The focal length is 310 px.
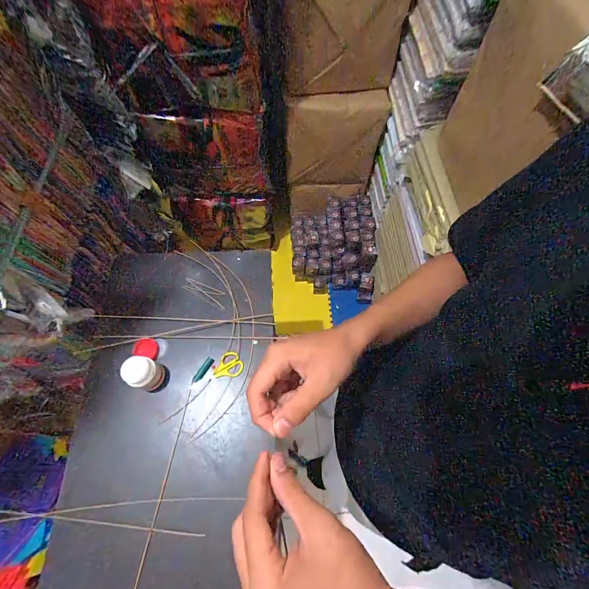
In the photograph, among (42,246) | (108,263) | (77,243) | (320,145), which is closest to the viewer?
(42,246)

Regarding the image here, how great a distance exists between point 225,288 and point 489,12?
2.889ft

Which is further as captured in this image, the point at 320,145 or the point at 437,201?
the point at 320,145

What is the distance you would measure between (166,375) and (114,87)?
0.898m

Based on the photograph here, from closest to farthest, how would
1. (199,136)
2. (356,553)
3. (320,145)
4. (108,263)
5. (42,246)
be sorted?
1. (356,553)
2. (42,246)
3. (108,263)
4. (199,136)
5. (320,145)

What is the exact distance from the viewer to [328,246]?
144.7 centimetres

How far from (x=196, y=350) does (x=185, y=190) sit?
85.5cm

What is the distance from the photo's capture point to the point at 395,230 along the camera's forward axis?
1198 millimetres

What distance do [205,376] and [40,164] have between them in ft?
2.079

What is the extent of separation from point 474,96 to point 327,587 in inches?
41.67

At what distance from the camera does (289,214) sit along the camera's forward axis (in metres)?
1.499

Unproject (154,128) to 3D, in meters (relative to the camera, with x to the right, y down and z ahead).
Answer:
(-0.470, -0.558, 1.036)

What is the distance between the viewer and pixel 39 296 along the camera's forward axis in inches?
27.10

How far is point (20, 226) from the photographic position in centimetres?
65.9

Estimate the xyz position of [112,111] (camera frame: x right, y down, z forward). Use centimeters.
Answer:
(-58.5, -59.0, 99.3)

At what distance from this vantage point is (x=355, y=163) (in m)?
1.334

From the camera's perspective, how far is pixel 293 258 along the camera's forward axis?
58.57 inches

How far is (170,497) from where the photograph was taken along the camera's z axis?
22.16 inches

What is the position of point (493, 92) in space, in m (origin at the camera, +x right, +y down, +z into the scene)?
(0.523, -0.532, 0.810)

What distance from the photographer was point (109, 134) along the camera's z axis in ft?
3.445

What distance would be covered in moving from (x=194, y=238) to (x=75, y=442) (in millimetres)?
1074

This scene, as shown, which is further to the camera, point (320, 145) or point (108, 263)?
point (320, 145)

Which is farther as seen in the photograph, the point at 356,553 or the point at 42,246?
the point at 42,246
